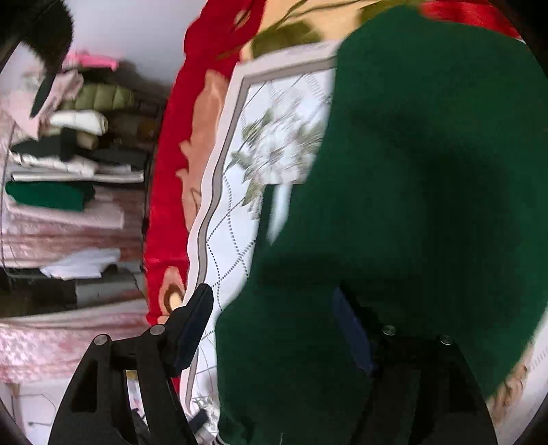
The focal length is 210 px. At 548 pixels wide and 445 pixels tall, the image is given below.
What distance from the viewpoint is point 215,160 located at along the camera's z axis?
27.9cm

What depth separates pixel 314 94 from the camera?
0.20 metres

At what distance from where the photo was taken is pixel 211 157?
0.28 m

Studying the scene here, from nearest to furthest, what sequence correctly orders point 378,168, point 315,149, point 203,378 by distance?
point 378,168, point 315,149, point 203,378

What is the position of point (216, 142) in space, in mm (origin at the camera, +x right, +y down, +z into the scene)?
(-85, -133, 280)

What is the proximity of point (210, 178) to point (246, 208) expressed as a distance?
0.280 feet

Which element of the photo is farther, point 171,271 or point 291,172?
point 171,271

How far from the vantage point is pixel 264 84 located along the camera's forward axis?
0.765 ft

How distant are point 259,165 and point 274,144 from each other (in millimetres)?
29

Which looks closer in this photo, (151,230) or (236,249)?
(236,249)

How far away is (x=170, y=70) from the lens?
80.7 cm

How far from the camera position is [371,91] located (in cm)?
13.7

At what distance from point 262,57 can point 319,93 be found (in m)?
0.13

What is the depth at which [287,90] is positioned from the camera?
8.43 inches

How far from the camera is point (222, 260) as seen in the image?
269mm

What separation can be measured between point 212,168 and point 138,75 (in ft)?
3.97

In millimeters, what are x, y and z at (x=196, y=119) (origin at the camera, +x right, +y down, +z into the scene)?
(-135, -195, 307)

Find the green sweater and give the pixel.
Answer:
(428,205)
